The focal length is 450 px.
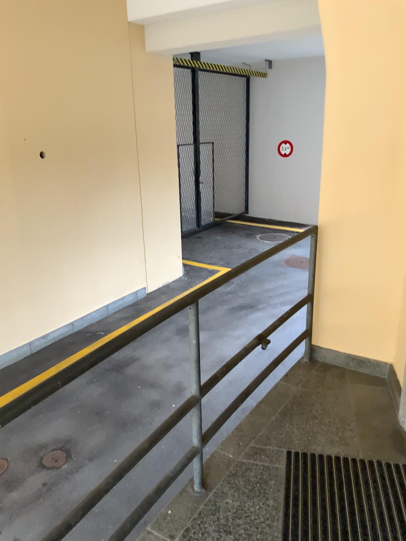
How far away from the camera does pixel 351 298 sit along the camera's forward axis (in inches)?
113

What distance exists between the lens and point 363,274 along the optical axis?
2770 millimetres

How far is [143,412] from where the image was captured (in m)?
3.96

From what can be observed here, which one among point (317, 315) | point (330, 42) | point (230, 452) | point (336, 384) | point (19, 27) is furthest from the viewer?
point (19, 27)

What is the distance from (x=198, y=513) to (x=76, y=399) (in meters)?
2.66

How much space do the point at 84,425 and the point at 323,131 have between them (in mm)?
3024

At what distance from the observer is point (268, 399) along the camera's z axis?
2.62 m

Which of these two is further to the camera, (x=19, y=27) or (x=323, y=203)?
(x=19, y=27)

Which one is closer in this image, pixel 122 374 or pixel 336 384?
pixel 336 384

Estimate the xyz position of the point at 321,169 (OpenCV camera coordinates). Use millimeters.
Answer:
(726, -581, 2723)

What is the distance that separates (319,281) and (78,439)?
7.67 feet

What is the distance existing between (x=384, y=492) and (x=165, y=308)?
127cm

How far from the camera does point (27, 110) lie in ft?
15.3

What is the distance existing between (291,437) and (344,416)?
1.17 feet

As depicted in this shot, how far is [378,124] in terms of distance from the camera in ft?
8.20

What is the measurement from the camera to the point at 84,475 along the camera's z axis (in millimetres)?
3248

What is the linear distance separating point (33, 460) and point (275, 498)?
2274 millimetres

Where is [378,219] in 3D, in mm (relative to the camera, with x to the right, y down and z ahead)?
(1036, -263, 2629)

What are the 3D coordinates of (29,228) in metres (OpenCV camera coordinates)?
(-1.90, -0.40, 4.93)

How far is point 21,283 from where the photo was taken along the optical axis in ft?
16.2

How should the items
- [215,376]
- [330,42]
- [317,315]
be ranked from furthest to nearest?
1. [317,315]
2. [330,42]
3. [215,376]

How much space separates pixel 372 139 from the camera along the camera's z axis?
255cm

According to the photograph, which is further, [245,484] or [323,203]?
[323,203]
